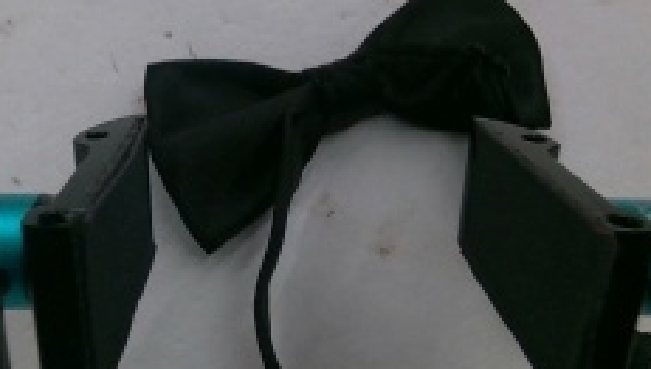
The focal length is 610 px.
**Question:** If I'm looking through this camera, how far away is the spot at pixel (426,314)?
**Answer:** 143 millimetres

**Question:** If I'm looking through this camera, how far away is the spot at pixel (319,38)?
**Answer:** 164 millimetres

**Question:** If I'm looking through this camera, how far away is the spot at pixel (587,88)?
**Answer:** 167 millimetres

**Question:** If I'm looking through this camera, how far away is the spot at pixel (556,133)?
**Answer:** 162 millimetres

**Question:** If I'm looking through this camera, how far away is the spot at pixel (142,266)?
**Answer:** 97 millimetres

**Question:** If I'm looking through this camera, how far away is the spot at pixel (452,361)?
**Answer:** 140 millimetres

